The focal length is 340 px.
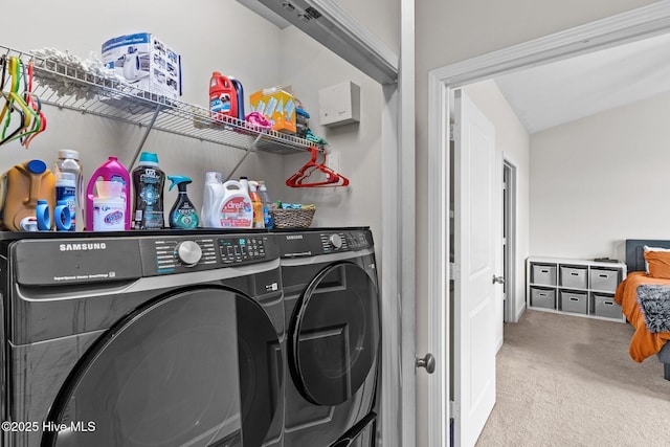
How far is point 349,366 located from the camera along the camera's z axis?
3.91ft

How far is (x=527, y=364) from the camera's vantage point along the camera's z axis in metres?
3.23

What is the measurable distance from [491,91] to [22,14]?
341 centimetres

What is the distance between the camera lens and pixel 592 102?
452 cm

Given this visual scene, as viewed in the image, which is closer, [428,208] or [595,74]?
[428,208]

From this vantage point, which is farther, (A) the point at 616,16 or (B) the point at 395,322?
(A) the point at 616,16

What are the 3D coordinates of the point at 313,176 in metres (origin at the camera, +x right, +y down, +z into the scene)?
(-0.11, -0.24, 1.74)

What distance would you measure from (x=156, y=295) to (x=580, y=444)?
2672 millimetres

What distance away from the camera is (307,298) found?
105 centimetres

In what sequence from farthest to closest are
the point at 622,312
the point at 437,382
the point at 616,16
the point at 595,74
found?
the point at 622,312, the point at 595,74, the point at 437,382, the point at 616,16

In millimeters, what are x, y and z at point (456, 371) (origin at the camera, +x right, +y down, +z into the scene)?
(642, 777, 1784)

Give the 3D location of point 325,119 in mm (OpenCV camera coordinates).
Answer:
(-48, -504, 1649)

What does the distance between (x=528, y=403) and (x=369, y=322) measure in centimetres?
208

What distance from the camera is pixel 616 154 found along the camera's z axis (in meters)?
4.98

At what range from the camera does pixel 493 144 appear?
8.44 ft

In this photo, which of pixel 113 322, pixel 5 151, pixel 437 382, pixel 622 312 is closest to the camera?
pixel 113 322

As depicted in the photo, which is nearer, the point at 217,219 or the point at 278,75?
the point at 217,219

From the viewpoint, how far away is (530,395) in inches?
106

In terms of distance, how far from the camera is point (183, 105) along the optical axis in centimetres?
111

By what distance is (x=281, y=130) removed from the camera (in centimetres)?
148

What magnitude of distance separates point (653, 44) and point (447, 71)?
3.05 metres

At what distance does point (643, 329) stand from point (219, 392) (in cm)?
370

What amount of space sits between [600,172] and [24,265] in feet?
21.1
